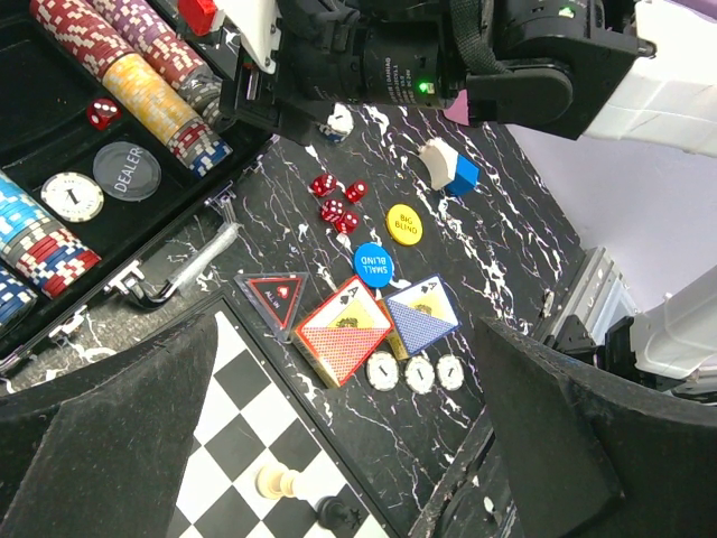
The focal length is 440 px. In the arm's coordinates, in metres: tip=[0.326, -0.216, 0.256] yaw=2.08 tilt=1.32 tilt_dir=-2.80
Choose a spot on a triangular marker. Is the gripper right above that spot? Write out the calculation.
Triangular marker: at (275, 294)
Going straight down, the gripper lands at: (177, 397)
Error right in the picture ≈ 0.069 m
Error up in the picture ≈ 0.094 m
Picture right, in the arm's axes = (cos(yaw), sin(yaw)) = (cos(2.08), sin(2.08)) = (-0.487, 0.873)
Picture up, in the arm's axes = (-sin(yaw), cos(yaw)) = (-0.873, -0.487)
Move = error right × picture right + error up × picture up = 0.069 × (-0.487, 0.873) + 0.094 × (-0.873, -0.487) = (-0.116, 0.014) m
Goal = tip + move = (0.326, -0.216) + (-0.116, 0.014) = (0.210, -0.202) m
Length of the move = √((-0.116)² + 0.014²) = 0.117 m
Lined up (within 0.02 m)? 0.117 ≥ 0.02, so no
